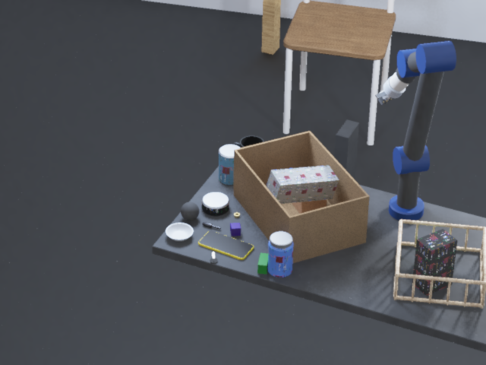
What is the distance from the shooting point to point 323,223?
4082mm

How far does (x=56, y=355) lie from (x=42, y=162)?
1243 mm

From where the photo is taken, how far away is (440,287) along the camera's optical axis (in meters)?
4.02

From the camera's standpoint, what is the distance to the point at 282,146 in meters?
4.36

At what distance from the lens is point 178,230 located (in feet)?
13.88

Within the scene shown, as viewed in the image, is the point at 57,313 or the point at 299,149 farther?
the point at 57,313

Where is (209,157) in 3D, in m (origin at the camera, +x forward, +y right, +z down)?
(6.131, -0.144, -0.107)

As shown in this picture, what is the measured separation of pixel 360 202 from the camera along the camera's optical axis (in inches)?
161.46

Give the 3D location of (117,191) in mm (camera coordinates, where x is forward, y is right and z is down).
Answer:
(5917, -527, 37)

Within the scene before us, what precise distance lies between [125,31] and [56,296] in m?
2.06

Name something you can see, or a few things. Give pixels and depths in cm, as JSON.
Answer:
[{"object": "box", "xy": [302, 184], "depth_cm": 416.9}, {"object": "jar", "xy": [280, 254], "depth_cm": 400.4}]

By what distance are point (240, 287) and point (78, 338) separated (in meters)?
0.66

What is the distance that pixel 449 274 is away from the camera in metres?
4.01

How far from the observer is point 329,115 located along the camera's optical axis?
6.42 meters

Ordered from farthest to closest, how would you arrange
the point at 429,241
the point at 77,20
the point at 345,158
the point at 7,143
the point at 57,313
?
the point at 77,20, the point at 7,143, the point at 345,158, the point at 57,313, the point at 429,241

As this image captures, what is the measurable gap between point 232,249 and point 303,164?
17.46 inches

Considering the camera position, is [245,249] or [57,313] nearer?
[245,249]

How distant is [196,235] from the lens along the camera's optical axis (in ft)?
13.84
